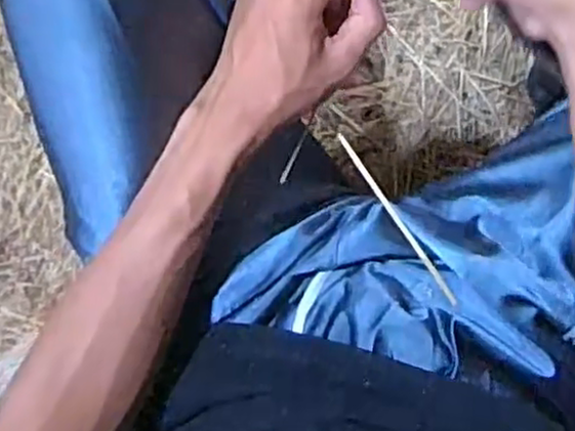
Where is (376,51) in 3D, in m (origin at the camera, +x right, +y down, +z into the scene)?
(0.105, -0.188, 0.834)

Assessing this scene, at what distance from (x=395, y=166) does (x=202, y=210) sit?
1.425 feet

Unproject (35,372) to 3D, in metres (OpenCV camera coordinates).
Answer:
(-0.128, 0.082, 0.407)

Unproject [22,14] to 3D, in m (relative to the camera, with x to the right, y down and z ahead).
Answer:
(-0.136, -0.106, 0.412)

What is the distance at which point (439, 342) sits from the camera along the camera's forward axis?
1.399 feet

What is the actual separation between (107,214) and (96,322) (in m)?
0.068

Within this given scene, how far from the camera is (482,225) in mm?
468

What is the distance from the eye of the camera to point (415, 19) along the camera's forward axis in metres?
0.813

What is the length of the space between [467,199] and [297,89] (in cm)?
14.7

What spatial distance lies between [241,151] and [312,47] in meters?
0.070

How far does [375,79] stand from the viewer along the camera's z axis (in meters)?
0.834

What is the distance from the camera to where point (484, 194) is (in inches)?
18.72

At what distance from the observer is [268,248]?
48.4 centimetres

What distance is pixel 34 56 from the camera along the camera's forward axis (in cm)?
42.3

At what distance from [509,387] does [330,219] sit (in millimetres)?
159

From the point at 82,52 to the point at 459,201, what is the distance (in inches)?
9.78

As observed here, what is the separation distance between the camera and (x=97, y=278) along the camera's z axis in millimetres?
416

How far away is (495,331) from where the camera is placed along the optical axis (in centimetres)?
43.9
